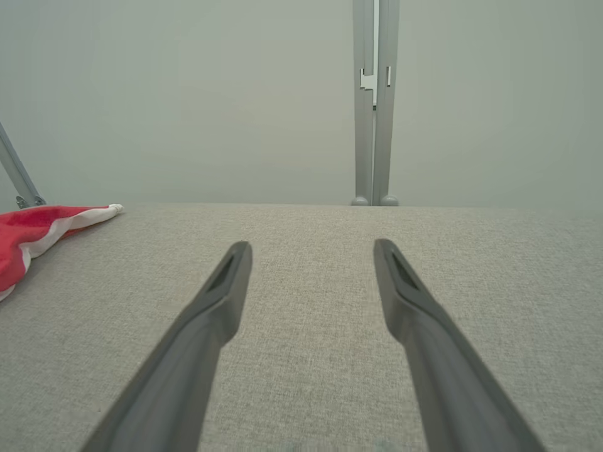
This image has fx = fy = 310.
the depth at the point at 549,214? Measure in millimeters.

About 355 mm from the camera.

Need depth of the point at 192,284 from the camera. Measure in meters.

The camera is 0.280 m from the point at 192,284.

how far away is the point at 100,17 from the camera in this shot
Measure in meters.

Close to 0.630 m.

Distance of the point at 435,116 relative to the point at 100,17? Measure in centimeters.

Roughly 72.1 cm.

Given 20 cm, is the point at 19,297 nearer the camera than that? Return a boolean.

false

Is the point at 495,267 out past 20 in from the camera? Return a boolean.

false

